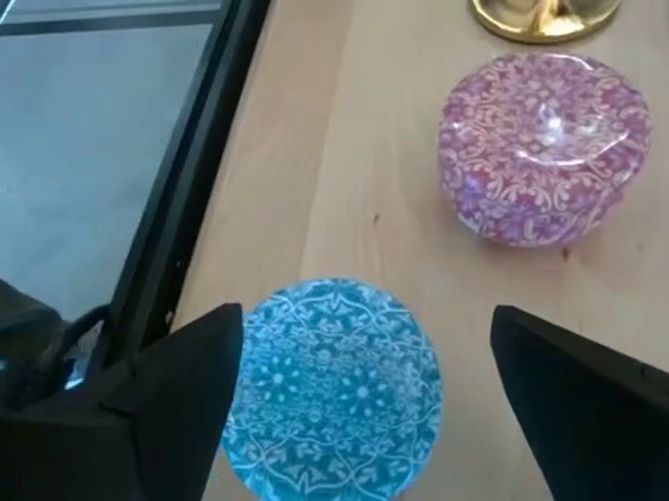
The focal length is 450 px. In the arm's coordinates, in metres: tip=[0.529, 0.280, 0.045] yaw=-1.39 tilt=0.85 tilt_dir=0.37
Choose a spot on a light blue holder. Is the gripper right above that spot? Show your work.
Light blue holder: at (331, 386)
Where the gripper would land: (377, 335)
Error right in the picture ≈ -0.012 m
Error up in the picture ≈ -0.012 m
Picture right, in the arm's axes = (cos(yaw), sin(yaw)) = (cos(-1.39), sin(-1.39)) = (0.180, -0.984)
Picture up, in the arm's axes = (-sin(yaw), cos(yaw)) = (0.984, 0.180)
Move = error right × picture right + error up × picture up = -0.012 × (0.180, -0.984) + (-0.012) × (0.984, 0.180) = (-0.014, 0.010) m
Goal = tip + move = (0.529, 0.280) + (-0.014, 0.010) = (0.515, 0.290) m
Distance to move = √((-0.014)² + 0.010²) = 0.017 m
Lined up (within 0.02 m)? 0.017 < 0.02, so yes
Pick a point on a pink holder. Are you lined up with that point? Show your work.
Pink holder: at (545, 145)
Where the gripper would land: (377, 335)
Error right in the picture ≈ 0.053 m
Error up in the picture ≈ 0.055 m
Picture right, in the arm's axes = (cos(yaw), sin(yaw)) = (cos(-1.39), sin(-1.39)) = (0.180, -0.984)
Picture up, in the arm's axes = (-sin(yaw), cos(yaw)) = (0.984, 0.180)
Move = error right × picture right + error up × picture up = 0.053 × (0.180, -0.984) + 0.055 × (0.984, 0.180) = (0.064, -0.042) m
Goal = tip + move = (0.529, 0.280) + (0.064, -0.042) = (0.593, 0.238) m
Distance to move = √(0.064² + (-0.042)²) = 0.077 m
Lined up (within 0.02 m)? 0.077 ≥ 0.02, so no
